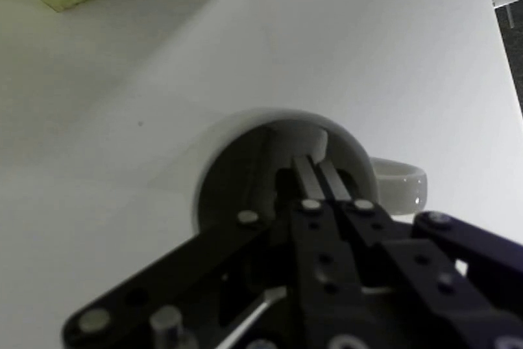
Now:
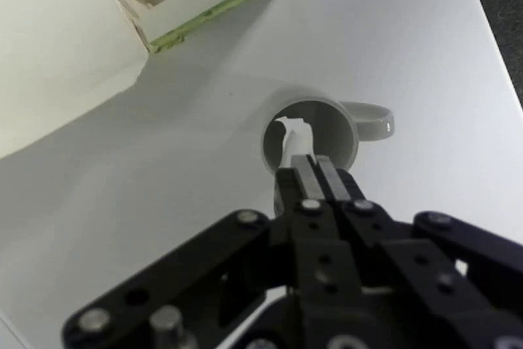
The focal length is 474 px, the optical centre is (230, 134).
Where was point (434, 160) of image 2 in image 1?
hidden
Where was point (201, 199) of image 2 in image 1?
[67, 298]
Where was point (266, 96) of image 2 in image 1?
[201, 130]
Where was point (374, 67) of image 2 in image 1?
[358, 108]
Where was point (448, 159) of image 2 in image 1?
hidden
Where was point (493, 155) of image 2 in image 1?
hidden
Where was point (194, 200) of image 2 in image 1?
[56, 298]
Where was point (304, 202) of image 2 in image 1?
on the gripper
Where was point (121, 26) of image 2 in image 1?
out of view
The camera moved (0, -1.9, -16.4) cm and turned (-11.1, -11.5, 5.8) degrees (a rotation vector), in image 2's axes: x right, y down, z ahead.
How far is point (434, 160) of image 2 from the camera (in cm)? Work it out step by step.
In image 1: hidden, so can't triangulate
Depth by eye ~ 43.7 cm
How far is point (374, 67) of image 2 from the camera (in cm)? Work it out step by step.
In image 1: (358, 108)
Lens distortion: small
Without the rotation = (358, 108) rotated by (11.1, 11.5, -5.8) degrees = (465, -12)
Disparity in x = 465 - 374 = 91 px
Pixels from centre = 465 - 230 = 235 px
Depth = (focal length * move right - pixels from centre * move ahead) / disparity = (474 * 0 - 235 * (-16.4)) / 91 = (0 - (-3854)) / 91 = 3854 / 91 = 42.4 cm
